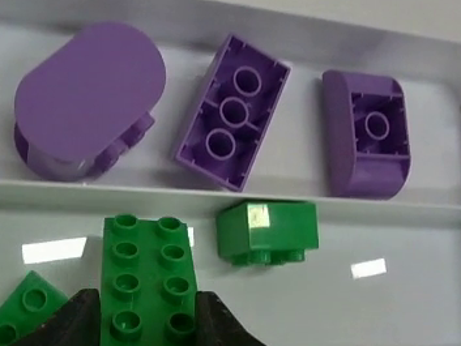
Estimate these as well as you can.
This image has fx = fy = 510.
1. If a scanner moves across this frame right to left, which of the green eight-stud brick located at (145, 278) or the small green brick located at (268, 230) gets scanned earlier?
the small green brick
2. If the green eight-stud brick located at (145, 278) started tipping sideways toward the small green brick located at (268, 230), which side of the green eight-stud brick located at (145, 278), left or right as the camera sees it, would need a brace?
right
